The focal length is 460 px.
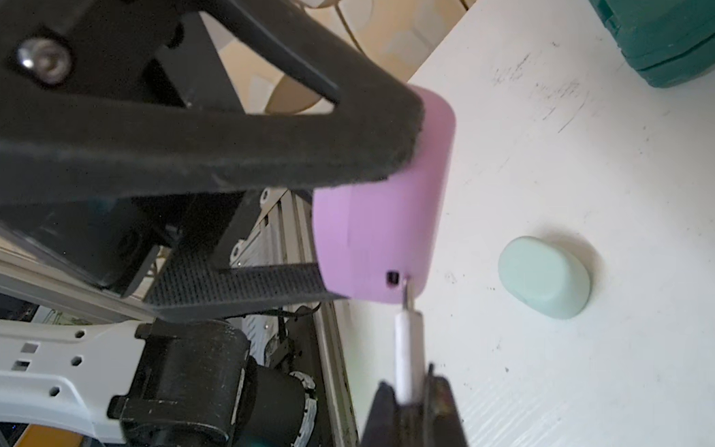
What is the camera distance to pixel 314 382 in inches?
16.69

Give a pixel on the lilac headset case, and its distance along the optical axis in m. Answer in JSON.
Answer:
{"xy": [376, 217], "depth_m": 0.096}

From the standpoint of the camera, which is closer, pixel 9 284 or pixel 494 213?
pixel 494 213

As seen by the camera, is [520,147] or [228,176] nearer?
[228,176]

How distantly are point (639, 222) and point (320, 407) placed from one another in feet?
0.927

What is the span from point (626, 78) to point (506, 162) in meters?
0.107

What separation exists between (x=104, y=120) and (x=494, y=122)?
1.177 feet

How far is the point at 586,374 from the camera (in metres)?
0.261

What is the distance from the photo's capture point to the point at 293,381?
1.351 ft

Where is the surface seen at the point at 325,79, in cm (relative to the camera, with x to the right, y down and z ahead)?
(-0.6, -2.7, 9.0)

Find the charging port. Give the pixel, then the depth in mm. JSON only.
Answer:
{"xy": [391, 277], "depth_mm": 105}

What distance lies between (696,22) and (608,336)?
0.587 ft

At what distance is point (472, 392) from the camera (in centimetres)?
31.6

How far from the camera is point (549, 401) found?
10.78 inches

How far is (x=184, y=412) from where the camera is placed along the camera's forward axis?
330 mm

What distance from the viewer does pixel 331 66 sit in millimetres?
90

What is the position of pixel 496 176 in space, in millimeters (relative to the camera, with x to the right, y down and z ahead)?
(117, -38, 369)

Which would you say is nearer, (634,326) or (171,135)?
(171,135)

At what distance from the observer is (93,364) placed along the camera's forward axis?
328 millimetres
